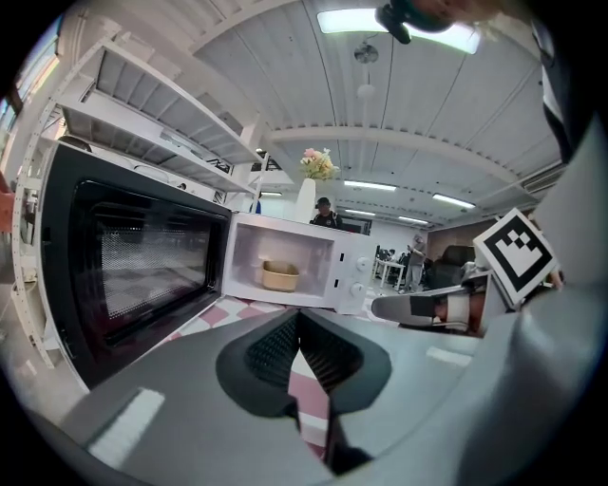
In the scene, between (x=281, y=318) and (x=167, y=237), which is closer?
(x=281, y=318)

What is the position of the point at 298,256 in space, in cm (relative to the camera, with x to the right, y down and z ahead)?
(-1.0, 7.1, 62.7)

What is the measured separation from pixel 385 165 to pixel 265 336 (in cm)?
358.4

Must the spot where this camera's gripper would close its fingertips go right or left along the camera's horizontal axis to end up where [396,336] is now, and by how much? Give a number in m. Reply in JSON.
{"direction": "right", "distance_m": 0.039}

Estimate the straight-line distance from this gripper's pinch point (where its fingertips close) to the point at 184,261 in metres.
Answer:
0.248

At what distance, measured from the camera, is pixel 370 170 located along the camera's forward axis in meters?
2.987

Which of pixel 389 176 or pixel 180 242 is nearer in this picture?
pixel 180 242

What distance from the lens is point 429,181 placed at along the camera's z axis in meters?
2.580

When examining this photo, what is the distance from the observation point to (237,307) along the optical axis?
34.4 cm

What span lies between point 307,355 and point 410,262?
13.960 ft

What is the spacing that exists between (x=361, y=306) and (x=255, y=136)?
2.591 meters

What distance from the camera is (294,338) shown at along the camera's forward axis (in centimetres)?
9.1

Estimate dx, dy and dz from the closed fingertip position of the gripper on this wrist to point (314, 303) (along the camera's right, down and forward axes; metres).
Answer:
(0.033, 0.133, 0.294)

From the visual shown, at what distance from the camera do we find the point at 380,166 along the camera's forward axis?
2.721 m

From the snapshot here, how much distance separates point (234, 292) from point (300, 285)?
22.1cm

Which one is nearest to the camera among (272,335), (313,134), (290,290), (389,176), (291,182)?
(272,335)

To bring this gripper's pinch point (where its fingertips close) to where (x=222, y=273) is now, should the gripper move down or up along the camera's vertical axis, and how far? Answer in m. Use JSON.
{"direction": "down", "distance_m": 0.034}

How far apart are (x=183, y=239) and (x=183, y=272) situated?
6.4 centimetres

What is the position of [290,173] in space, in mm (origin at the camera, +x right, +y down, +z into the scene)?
(-289, -1804, 3616)

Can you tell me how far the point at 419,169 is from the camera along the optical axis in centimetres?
233.4

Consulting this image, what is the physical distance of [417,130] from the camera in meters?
1.491

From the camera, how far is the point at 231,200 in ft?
5.959

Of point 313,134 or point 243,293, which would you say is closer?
point 243,293

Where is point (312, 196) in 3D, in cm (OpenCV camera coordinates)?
(4.6, -18.2, 58.0)

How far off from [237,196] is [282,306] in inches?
72.38

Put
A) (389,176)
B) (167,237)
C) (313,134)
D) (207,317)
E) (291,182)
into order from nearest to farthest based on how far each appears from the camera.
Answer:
(167,237)
(207,317)
(313,134)
(389,176)
(291,182)

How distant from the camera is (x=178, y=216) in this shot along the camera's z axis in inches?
7.15
